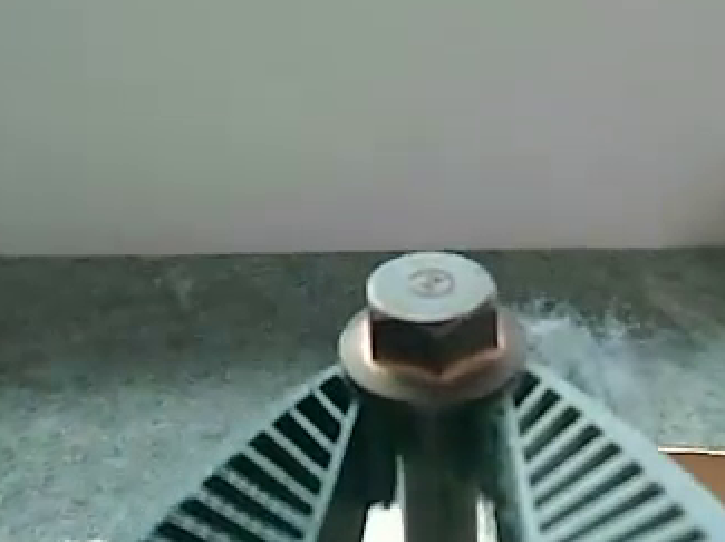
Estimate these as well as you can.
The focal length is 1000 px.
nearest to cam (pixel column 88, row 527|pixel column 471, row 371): pixel column 471, row 371
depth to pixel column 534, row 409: 11.5 cm
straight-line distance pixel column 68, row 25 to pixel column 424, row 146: 18.4 cm
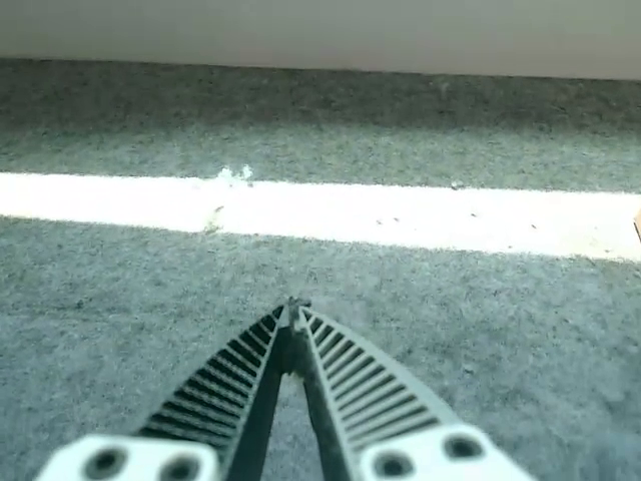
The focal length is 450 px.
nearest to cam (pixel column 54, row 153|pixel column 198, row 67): pixel column 54, row 153
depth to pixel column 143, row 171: 35.5 cm
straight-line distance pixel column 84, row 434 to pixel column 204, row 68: 35.9 cm
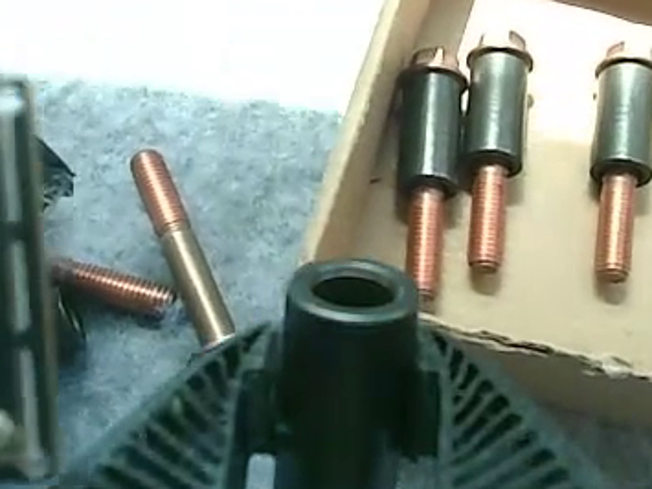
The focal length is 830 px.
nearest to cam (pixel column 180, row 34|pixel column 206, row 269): pixel column 206, row 269
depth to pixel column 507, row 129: 23.3 cm
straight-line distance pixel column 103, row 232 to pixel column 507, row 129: 11.9 cm
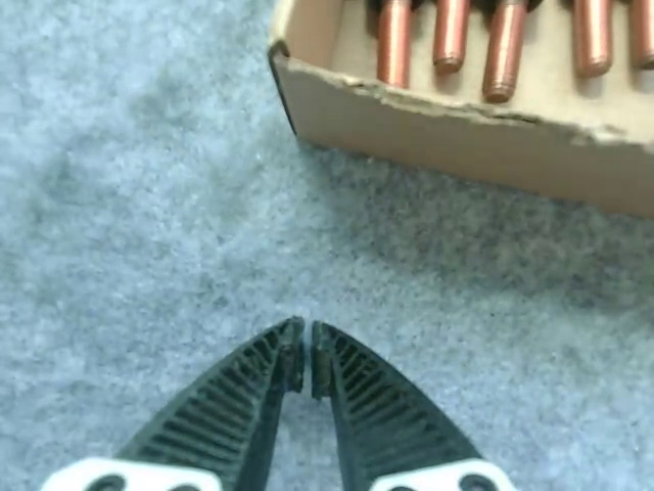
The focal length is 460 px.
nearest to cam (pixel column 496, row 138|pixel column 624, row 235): pixel column 496, row 138
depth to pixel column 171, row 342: 13.6 cm
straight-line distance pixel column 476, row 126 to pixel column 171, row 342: 10.3 cm
